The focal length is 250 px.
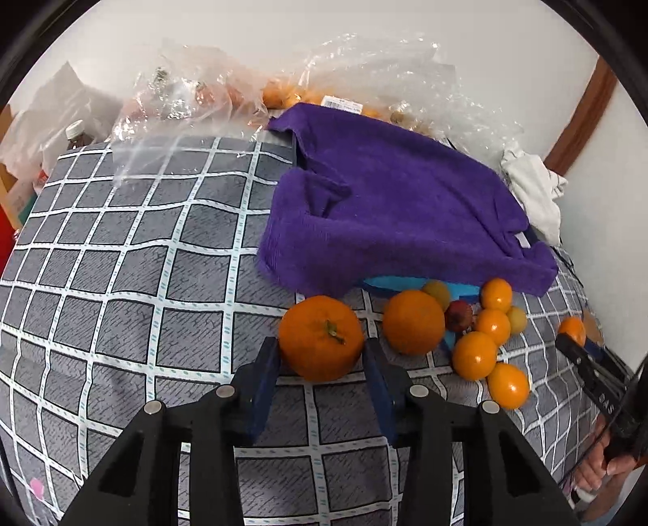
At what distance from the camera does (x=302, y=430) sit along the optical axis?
10.7 centimetres

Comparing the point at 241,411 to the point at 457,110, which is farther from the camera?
the point at 457,110

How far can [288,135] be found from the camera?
0.25m

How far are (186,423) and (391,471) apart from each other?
0.10 m

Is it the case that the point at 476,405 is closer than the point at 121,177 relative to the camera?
Yes

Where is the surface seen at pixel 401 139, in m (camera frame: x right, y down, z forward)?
(0.105, -0.183, 0.272)

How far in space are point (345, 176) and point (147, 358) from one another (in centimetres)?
21.4

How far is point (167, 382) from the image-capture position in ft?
0.33

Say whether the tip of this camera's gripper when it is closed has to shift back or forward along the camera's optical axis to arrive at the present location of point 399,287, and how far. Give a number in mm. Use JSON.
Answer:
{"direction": "forward", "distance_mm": 39}

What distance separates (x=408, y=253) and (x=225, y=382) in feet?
0.44

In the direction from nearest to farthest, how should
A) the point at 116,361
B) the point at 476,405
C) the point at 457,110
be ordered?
the point at 116,361, the point at 476,405, the point at 457,110

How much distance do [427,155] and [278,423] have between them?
13.62 inches

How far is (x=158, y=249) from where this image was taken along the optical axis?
0.445 ft

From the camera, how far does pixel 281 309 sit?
0.14m

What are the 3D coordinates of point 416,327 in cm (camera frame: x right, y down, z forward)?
(5.3, 2.6, 12.7)

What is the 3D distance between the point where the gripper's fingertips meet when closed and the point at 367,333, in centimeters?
3.2

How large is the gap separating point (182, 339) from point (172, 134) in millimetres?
207

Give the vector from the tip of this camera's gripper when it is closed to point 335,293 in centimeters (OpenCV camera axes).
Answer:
(1.0, -2.7, 2.2)

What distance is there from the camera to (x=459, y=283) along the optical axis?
184mm

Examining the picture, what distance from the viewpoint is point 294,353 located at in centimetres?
10.3

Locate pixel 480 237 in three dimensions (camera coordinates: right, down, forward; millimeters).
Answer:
(182, -49, 236)

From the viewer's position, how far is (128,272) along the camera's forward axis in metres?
0.12

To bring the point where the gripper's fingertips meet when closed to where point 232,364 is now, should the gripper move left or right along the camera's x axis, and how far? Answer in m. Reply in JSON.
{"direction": "left", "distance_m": 0.044}

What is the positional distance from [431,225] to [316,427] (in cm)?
19.6

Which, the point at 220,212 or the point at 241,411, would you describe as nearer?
the point at 241,411

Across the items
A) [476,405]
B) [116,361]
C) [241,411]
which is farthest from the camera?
[476,405]

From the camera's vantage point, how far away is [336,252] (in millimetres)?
140
